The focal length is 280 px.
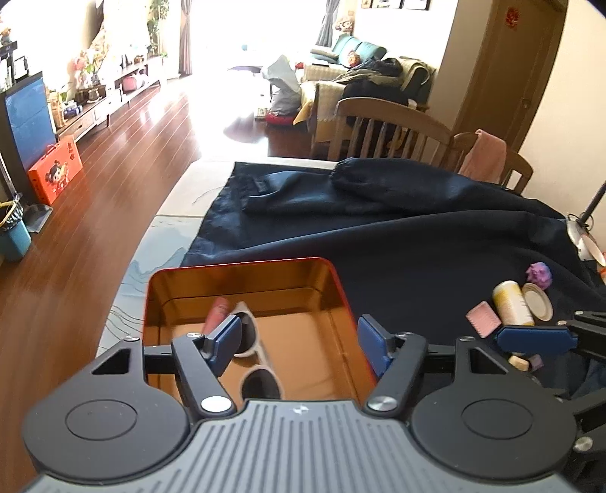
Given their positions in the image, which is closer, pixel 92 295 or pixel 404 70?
pixel 92 295

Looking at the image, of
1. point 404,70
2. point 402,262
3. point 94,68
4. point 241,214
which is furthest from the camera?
point 94,68

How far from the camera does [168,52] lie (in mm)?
3093

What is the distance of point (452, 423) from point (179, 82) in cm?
458.0

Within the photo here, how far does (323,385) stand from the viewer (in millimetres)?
256

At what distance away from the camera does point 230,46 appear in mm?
3315

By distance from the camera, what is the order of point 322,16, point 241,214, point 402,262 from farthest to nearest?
point 322,16, point 241,214, point 402,262

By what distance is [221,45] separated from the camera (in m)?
3.31

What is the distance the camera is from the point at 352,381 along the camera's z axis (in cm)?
24.5

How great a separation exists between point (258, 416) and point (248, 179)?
0.45 metres

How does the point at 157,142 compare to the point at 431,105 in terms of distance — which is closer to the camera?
the point at 431,105

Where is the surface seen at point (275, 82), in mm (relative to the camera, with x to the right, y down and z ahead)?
(-193, -1397, 2026)

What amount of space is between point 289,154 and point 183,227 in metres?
1.87

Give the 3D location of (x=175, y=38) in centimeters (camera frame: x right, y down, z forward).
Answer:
(-182.9, -316.4, 298.7)

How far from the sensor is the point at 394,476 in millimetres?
35

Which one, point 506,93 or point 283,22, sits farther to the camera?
point 283,22

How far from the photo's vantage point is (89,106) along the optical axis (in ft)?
5.86

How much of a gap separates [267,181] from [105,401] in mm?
433

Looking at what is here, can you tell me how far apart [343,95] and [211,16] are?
325.3cm

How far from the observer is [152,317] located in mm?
235

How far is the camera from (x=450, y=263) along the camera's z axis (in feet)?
1.28

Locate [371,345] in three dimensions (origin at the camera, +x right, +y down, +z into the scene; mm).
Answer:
(32, 41, 120)

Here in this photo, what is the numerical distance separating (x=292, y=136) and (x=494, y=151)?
5.751ft
